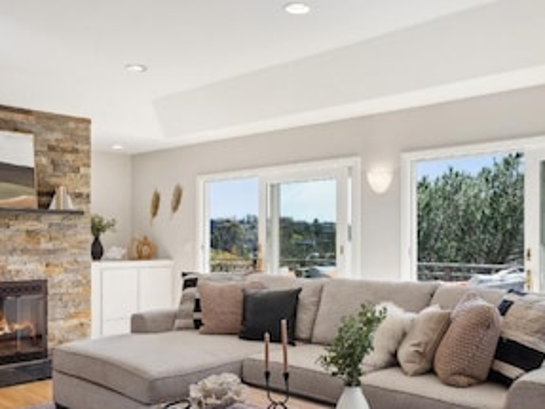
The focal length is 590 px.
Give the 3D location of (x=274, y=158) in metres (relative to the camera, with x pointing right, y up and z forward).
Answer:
(0.04, 0.46, 6.08)

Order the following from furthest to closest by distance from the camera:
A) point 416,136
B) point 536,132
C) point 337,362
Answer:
point 416,136
point 536,132
point 337,362

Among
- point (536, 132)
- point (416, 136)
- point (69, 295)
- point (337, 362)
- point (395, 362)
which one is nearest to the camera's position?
point (337, 362)

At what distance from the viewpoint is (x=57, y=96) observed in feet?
18.0

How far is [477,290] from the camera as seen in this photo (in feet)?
11.3

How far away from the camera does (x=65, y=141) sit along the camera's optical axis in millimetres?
5973

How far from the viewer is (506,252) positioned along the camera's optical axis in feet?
14.3

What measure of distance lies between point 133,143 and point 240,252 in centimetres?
185

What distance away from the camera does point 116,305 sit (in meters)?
6.90

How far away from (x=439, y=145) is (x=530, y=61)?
4.08 ft

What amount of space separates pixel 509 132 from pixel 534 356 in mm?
2093

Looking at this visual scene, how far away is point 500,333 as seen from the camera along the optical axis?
2.86 meters

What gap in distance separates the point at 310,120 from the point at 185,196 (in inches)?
92.4

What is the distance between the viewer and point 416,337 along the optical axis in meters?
3.10

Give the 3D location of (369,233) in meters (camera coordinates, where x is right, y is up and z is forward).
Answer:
(0.88, -0.26, 5.21)

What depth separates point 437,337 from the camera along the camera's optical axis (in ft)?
9.98

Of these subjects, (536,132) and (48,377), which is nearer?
(536,132)

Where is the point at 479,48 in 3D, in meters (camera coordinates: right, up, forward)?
(1.30, 0.97, 3.66)

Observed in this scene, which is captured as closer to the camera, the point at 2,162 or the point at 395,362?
the point at 395,362

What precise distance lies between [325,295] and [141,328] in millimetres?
1436

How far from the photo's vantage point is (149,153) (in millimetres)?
7874

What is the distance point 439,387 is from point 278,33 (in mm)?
2401

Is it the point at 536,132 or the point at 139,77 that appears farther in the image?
the point at 139,77
